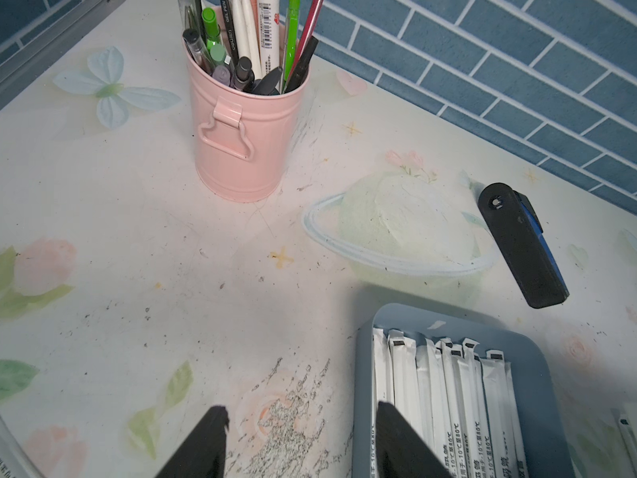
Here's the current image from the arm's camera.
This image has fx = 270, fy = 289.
[request] How far is the storage box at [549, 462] from where the picture was taken? Round it.
[reply] About 9 inches
[request] Which horizontal and vertical shift centers the end effector on the pink cup? Round it.
[reply] 2 inches to the left and 3 inches up
[request] How far is the pink cup beyond where the jaws currently end, along the gripper axis? Round it.
[reply] About 6 inches
[request] From what the wrist cam shows, up or down to be dead-on the storage box?
[reply] Down
